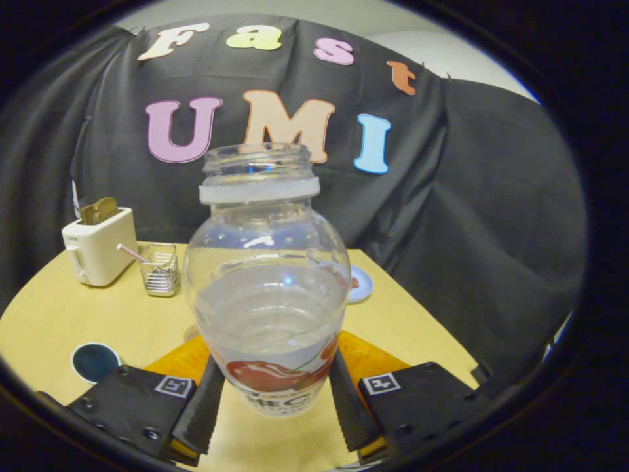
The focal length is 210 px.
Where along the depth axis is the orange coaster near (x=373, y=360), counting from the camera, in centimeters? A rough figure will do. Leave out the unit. 9
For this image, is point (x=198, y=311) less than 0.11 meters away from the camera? Yep
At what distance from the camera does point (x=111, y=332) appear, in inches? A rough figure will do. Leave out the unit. 8
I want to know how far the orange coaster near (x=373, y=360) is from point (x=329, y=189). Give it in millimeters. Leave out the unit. 777
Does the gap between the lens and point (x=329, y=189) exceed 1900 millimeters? Nope
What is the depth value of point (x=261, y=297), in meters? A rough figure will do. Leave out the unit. 0.07
